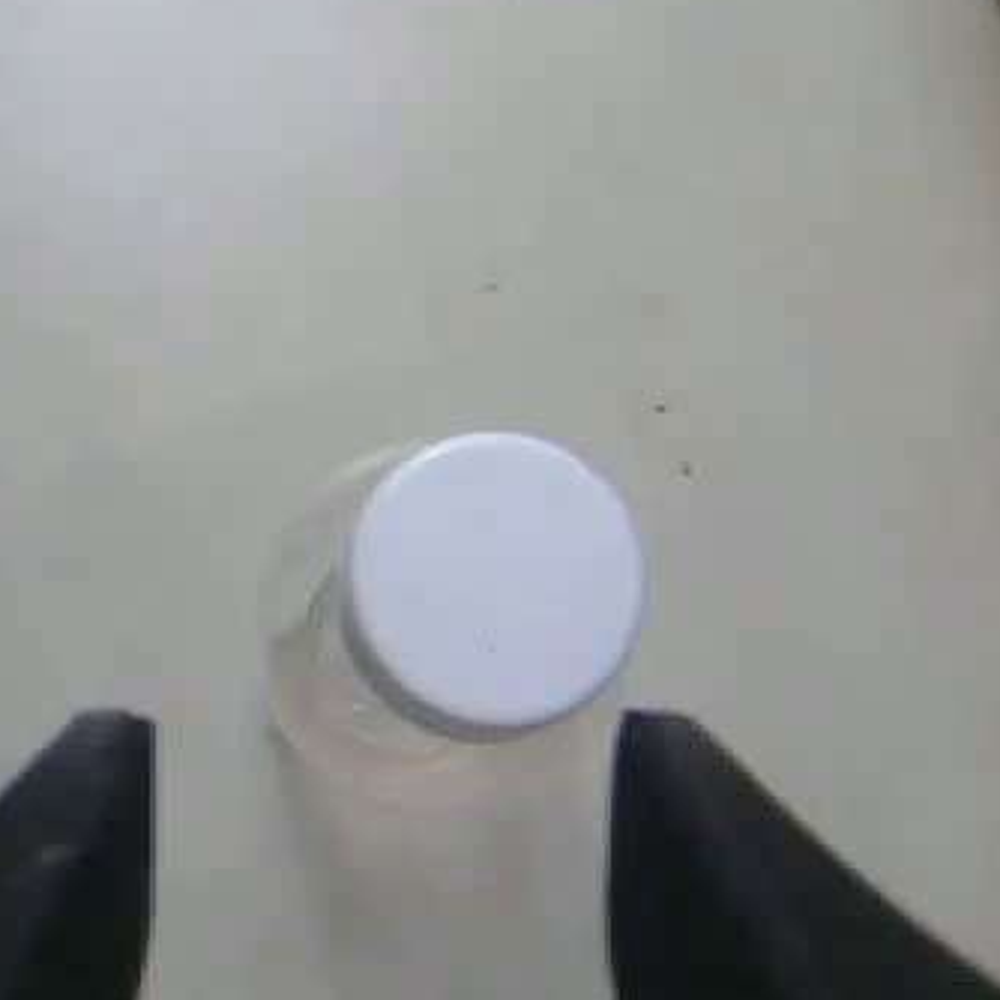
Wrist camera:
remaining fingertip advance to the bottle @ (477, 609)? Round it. about 0.07 m
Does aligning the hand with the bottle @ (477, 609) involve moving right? yes
